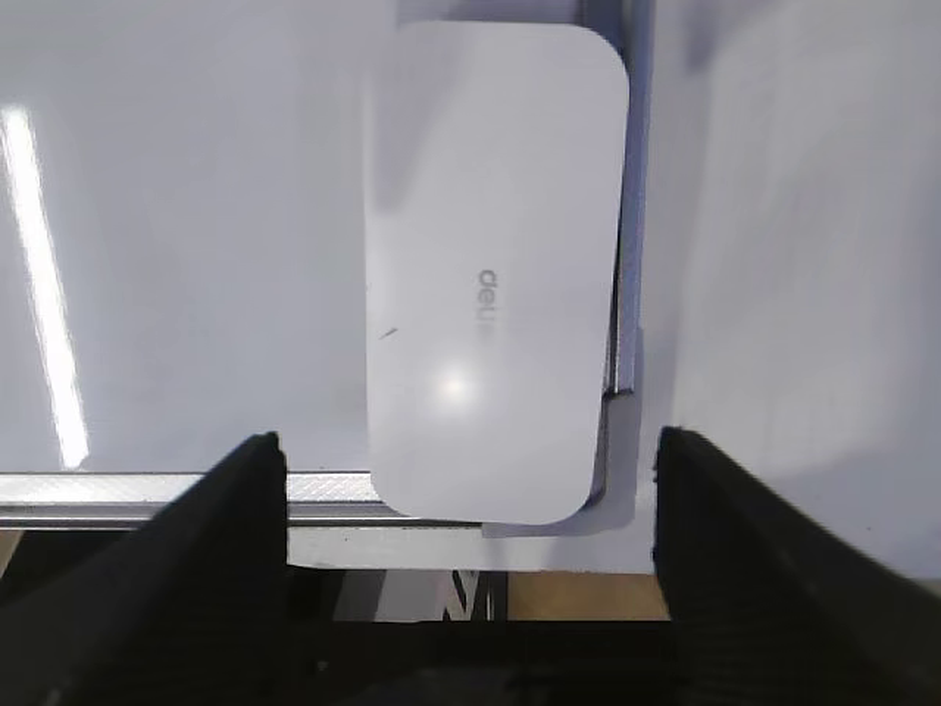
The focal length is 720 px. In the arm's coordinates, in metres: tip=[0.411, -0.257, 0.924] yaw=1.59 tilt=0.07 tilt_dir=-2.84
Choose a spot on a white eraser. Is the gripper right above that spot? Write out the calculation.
White eraser: pixel (494, 265)
Going straight down, the gripper lands at: (466, 337)
Error right in the image ≈ 0.006 m
Error up in the image ≈ 0.018 m
Image right, in the arm's axes = (cos(yaw), sin(yaw)) = (cos(1.59), sin(1.59)) = (-0.019, 1.000)
Image up, in the arm's axes = (-sin(yaw), cos(yaw)) = (-1.000, -0.019)
Move = error right · image right + error up · image up = 0.006 · (-0.019, 1.000) + 0.018 · (-1.000, -0.019) = (-0.018, 0.006) m
New position = tip + move = (0.411, -0.257) + (-0.018, 0.006) = (0.393, -0.251) m
Length of the move = √((-0.018)² + 0.006²) = 0.019 m
Lined up (within 0.02 m)? 0.019 < 0.02, so yes
